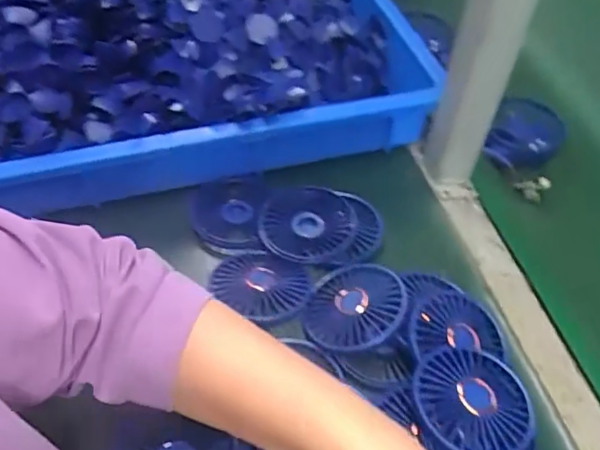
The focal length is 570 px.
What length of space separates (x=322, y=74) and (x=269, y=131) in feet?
0.335

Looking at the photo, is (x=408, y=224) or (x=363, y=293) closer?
(x=363, y=293)

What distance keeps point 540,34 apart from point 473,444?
1.582ft

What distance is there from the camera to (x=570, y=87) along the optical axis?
0.721 meters

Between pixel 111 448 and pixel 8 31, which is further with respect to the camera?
pixel 8 31

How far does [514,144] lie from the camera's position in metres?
0.602

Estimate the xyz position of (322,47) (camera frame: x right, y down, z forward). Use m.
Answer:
(0.024, -0.188, 0.603)

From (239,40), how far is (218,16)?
3.7 cm

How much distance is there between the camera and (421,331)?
0.446 meters

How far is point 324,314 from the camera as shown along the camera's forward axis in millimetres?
462

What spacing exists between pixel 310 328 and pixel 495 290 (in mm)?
180

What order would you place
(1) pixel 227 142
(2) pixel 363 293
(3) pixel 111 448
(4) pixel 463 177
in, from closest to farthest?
1. (3) pixel 111 448
2. (2) pixel 363 293
3. (1) pixel 227 142
4. (4) pixel 463 177

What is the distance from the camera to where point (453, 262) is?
530 millimetres

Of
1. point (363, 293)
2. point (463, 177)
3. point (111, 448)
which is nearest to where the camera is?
point (111, 448)

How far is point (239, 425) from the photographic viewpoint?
329 millimetres

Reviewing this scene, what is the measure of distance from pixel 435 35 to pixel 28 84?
1.545 feet

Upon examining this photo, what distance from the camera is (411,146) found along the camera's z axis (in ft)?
2.030

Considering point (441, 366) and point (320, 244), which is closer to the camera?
point (441, 366)

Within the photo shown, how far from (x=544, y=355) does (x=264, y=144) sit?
1.014 feet

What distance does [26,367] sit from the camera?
0.282m

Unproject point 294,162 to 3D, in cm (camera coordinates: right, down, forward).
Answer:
(-0.5, -6.4, 58.6)

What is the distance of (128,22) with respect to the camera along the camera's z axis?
1.767 feet

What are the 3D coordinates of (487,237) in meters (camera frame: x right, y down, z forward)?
(0.179, 0.012, 0.544)
